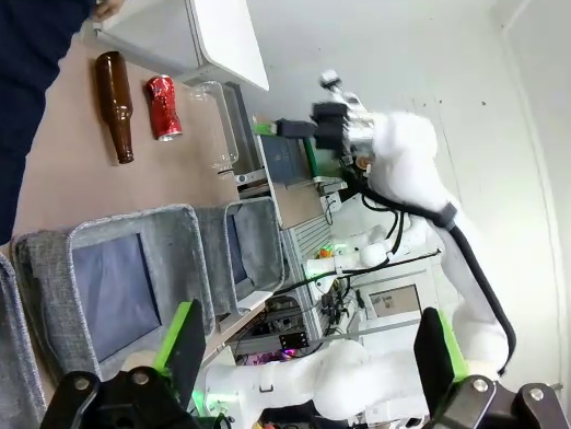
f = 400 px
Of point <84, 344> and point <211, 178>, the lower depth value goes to point <84, 344>.
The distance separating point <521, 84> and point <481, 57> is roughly 42.6 centimeters.
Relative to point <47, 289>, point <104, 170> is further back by 22.2 centimeters.
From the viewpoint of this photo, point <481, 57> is 302.4 centimeters away.
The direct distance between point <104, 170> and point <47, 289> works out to 27.2 centimeters.
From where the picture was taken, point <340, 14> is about 288.3 centimeters away.
